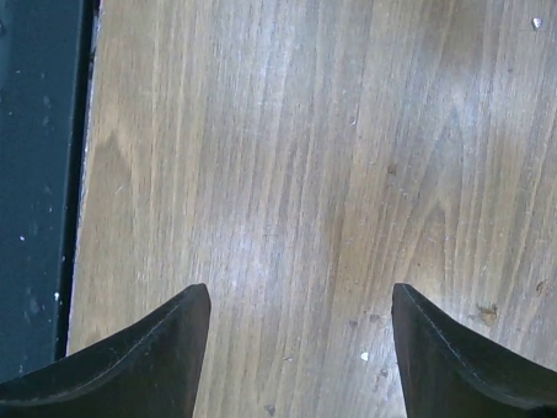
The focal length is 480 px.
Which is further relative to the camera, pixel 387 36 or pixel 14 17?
pixel 14 17

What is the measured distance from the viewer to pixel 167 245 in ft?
0.85

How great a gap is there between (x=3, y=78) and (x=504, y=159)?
0.26m

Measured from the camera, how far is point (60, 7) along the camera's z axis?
0.26 metres

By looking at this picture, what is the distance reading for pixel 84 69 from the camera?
0.26 meters

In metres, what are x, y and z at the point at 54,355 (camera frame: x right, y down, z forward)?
(-0.127, 0.084, 0.279)

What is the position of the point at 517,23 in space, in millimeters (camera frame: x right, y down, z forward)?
(109, -85, 215)

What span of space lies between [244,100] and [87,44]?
90mm

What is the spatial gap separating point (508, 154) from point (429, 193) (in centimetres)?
4.1

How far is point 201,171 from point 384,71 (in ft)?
0.34

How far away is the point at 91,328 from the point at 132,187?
0.271 feet

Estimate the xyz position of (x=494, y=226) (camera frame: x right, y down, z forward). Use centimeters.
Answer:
(10.4, 0.8, 22.3)

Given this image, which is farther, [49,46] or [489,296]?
[49,46]

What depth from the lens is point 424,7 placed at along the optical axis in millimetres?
224

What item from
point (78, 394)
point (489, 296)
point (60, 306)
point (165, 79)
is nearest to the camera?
point (78, 394)

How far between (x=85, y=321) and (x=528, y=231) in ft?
0.78

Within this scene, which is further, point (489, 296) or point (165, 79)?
point (165, 79)

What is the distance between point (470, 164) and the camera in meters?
0.22

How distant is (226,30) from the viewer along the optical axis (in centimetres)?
24.5

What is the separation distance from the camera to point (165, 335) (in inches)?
4.27

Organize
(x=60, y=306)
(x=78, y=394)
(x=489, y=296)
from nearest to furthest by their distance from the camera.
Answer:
(x=78, y=394) → (x=489, y=296) → (x=60, y=306)

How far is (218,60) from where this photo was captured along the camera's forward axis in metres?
0.25

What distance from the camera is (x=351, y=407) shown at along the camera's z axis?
243 mm
